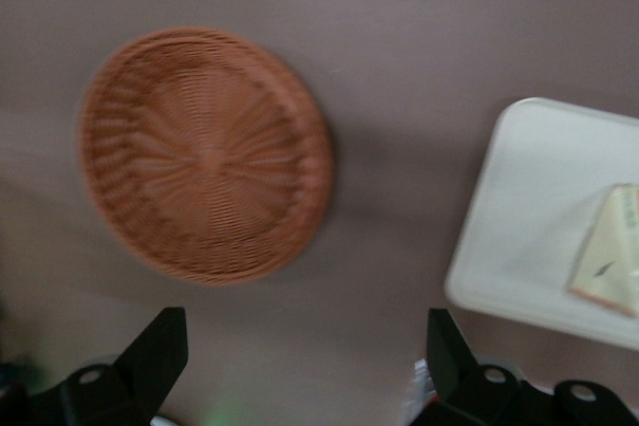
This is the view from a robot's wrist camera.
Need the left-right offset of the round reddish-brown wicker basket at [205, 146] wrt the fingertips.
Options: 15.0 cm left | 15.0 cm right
15.0 cm left
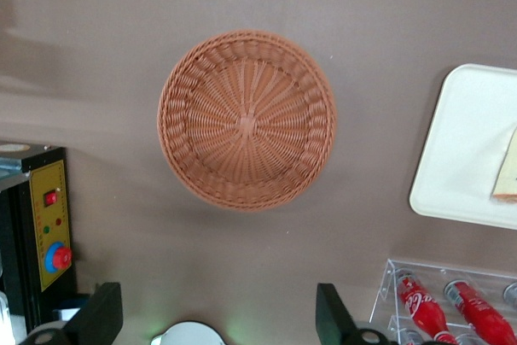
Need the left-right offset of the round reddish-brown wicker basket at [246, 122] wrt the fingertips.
1.6 cm right
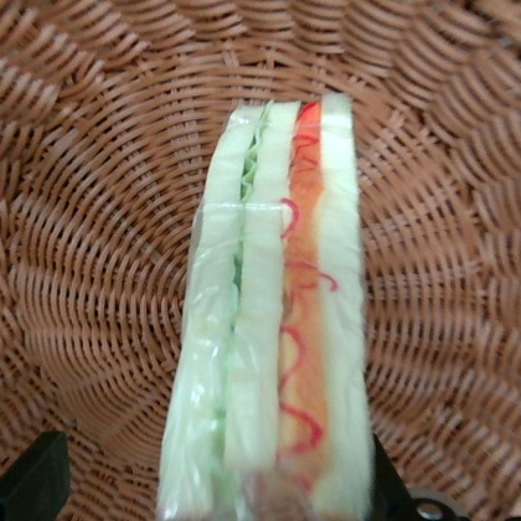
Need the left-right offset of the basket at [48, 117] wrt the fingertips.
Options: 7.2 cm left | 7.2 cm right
7.2 cm left
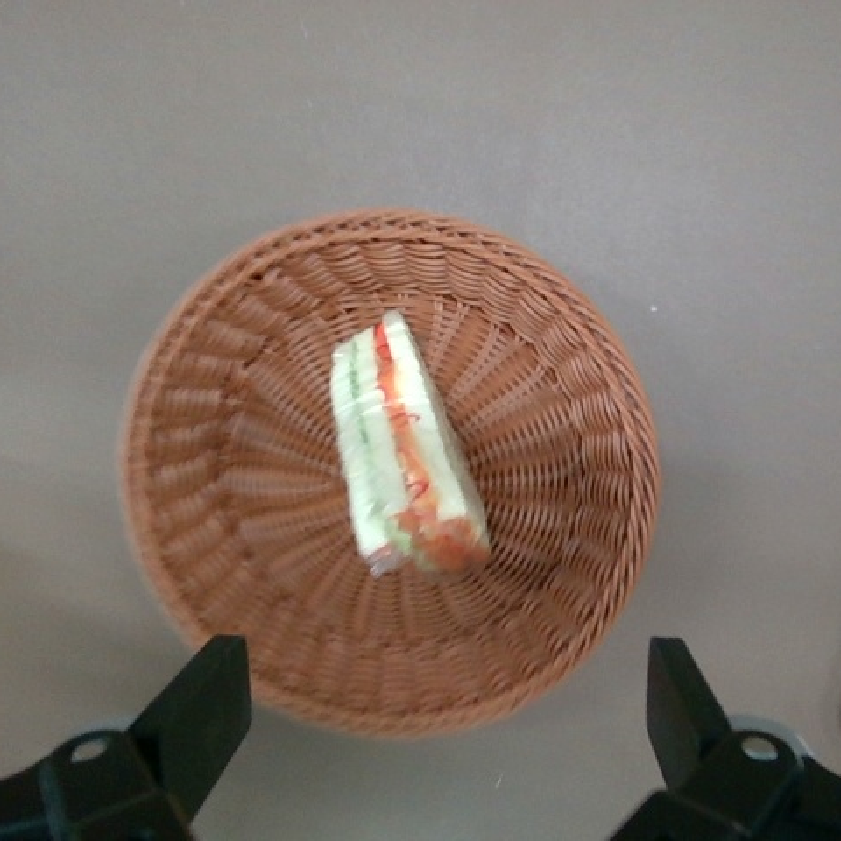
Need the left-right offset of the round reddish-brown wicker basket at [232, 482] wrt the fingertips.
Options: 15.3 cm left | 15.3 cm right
15.3 cm left
